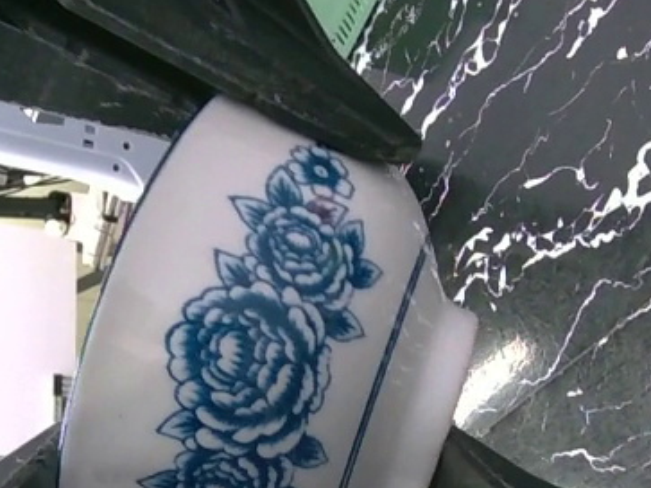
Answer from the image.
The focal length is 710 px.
For the white bowl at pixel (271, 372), what's the left/right correction for the gripper, in inches?
0.1 in right
What's the z-distance of the white bowl from the camera?
Options: 4.3 in | 1.7 in | 2.7 in | 6.7 in
4.3 in
